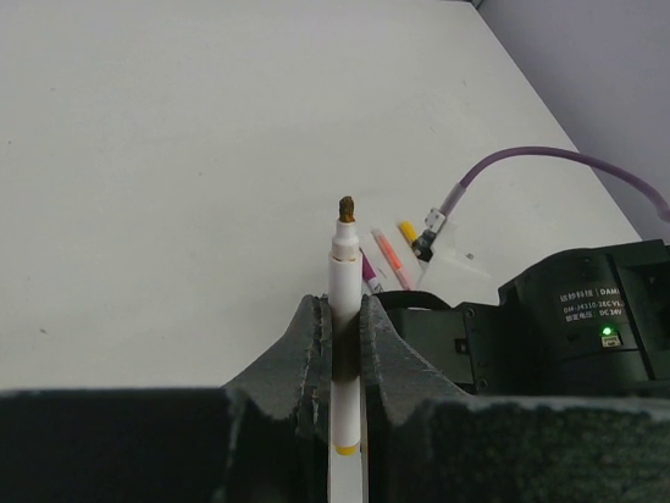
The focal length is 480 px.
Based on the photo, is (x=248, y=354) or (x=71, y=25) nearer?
(x=248, y=354)

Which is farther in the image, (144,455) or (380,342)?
(380,342)

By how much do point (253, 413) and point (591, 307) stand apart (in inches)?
8.14

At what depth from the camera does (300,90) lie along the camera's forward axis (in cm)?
61.8

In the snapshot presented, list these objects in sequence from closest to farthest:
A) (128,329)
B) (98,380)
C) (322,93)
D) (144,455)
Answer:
(144,455) → (98,380) → (128,329) → (322,93)

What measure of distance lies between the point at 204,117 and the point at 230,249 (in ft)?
0.552

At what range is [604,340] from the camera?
0.201 meters

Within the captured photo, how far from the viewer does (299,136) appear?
57.9 cm

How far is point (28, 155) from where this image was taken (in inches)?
17.52

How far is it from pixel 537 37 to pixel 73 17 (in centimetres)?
75.1

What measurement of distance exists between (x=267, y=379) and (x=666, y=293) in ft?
0.659

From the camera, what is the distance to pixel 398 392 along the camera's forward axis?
0.076 meters

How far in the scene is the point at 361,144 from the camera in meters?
0.612

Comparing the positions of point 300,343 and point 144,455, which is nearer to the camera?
point 144,455

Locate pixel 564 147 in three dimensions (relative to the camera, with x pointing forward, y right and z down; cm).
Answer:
(78.2, 38.2, -17.4)

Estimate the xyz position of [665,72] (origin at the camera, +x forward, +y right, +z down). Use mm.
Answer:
(704, 503, -272)

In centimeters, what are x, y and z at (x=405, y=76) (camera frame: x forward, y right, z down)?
(71.6, 10.7, -26.4)

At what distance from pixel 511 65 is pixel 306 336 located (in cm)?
89.0

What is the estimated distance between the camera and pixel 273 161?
0.546 metres

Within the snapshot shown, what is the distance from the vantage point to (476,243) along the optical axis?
0.603 metres

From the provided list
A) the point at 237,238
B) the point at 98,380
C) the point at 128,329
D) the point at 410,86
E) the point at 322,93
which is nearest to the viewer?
the point at 98,380

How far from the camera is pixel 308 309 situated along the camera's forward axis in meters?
0.128

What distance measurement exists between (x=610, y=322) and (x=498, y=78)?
0.712m
